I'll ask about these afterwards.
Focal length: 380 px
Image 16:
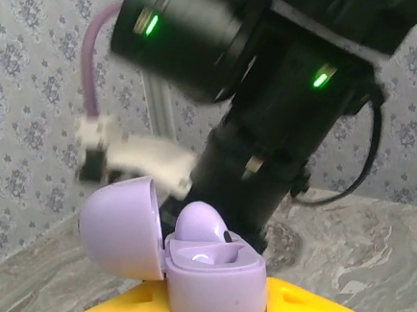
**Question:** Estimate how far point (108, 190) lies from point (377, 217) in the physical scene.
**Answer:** 60.4 cm

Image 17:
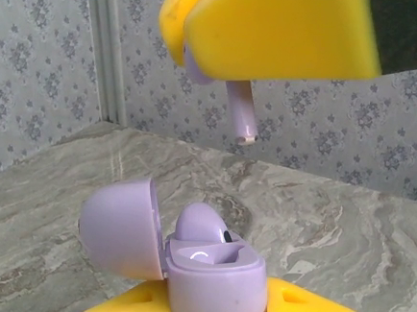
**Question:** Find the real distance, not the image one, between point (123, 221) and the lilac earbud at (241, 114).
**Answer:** 3.7 cm

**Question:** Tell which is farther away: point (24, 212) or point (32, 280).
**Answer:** point (24, 212)

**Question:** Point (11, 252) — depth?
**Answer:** 45.7 cm

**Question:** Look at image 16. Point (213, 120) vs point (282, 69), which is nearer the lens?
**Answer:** point (282, 69)

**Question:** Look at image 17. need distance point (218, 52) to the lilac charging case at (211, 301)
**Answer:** 5.2 cm

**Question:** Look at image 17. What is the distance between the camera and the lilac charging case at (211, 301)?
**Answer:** 6.8 cm

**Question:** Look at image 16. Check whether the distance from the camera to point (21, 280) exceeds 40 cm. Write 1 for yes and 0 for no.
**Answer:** 1

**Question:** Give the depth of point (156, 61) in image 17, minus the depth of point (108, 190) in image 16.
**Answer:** 70.3 cm

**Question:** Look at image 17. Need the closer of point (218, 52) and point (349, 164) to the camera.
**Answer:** point (218, 52)

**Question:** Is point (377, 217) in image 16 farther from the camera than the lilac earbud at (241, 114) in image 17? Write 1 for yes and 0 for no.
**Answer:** 1

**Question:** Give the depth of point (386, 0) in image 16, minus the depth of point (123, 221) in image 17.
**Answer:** 8.3 cm

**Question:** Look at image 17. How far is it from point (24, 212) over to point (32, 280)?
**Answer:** 13.9 cm

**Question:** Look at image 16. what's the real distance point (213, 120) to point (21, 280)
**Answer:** 49.4 cm

